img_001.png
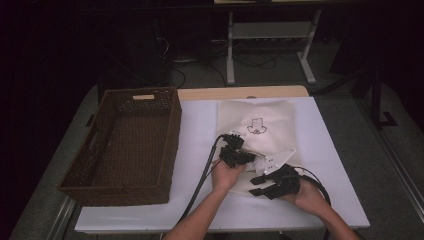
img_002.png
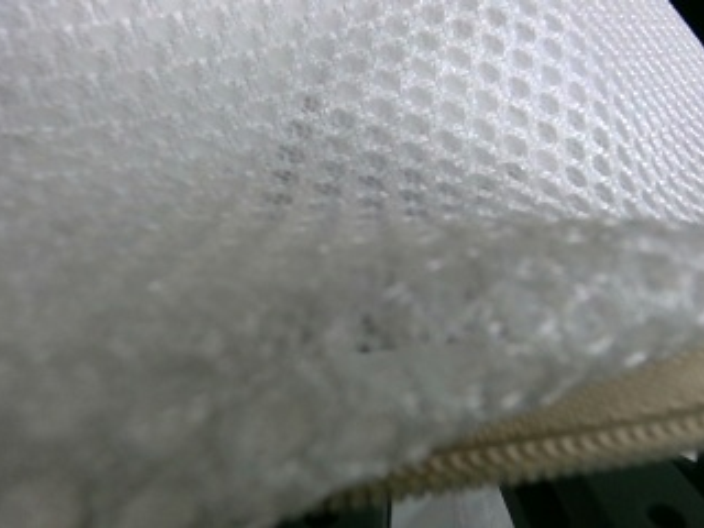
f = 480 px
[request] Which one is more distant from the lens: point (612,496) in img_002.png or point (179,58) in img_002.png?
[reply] Point (179,58) in img_002.png.
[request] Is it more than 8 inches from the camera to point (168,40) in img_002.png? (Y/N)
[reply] N
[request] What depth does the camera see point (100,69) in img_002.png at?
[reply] Depth: 4.2 inches.
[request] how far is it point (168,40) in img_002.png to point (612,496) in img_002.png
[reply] It comes to 4.6 inches.
